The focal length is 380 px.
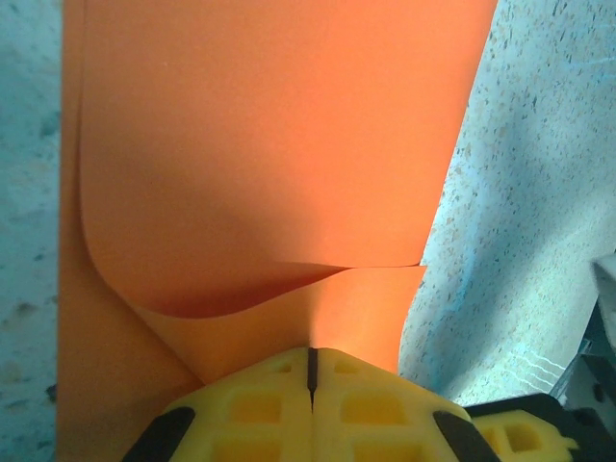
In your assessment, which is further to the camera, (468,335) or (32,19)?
(468,335)

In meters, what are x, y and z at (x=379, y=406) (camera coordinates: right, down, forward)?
(0.013, 0.033, 0.070)

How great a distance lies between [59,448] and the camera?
0.058m

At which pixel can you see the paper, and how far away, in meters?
[269, 144], 0.069 meters

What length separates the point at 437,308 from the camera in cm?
14.0

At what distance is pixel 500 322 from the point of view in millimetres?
204

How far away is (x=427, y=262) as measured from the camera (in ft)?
0.409

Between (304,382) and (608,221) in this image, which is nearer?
(304,382)

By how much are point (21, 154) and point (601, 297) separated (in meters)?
0.146

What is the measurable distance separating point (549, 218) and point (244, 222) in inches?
7.99

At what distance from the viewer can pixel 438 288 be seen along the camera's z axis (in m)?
0.136

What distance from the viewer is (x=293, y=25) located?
0.064 meters

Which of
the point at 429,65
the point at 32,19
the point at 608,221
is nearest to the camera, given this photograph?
the point at 32,19

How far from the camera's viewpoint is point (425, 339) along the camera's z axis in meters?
0.142

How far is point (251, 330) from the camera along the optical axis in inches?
3.10

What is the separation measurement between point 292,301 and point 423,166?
0.053m

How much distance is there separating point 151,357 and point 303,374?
0.029 metres

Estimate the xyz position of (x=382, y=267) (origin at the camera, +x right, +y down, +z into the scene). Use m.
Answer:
(0.021, 0.010, 0.106)
